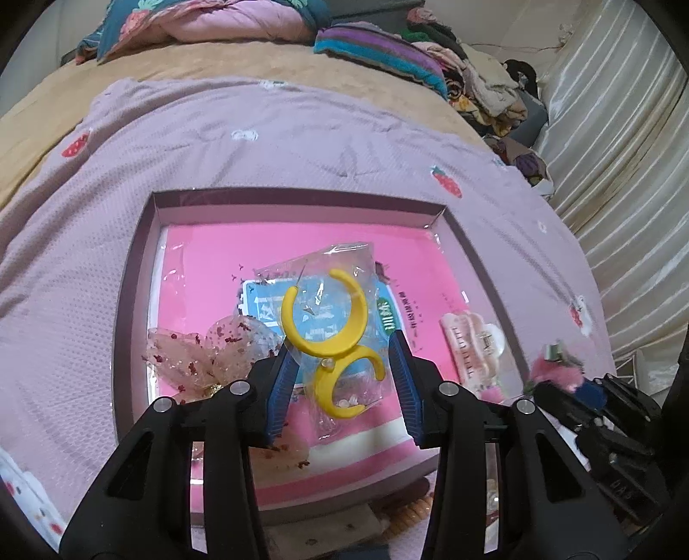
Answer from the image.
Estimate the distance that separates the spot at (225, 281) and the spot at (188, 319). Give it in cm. Roughly 4.1 centimeters.
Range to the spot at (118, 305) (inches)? It's roughly 4.4 inches from the lens.
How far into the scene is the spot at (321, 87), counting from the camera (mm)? Looks like 489 millimeters.
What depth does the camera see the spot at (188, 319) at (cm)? Depth: 16.1 centimeters.
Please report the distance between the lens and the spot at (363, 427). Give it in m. It's about 0.160 meters away.
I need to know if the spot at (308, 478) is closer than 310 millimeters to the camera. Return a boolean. True
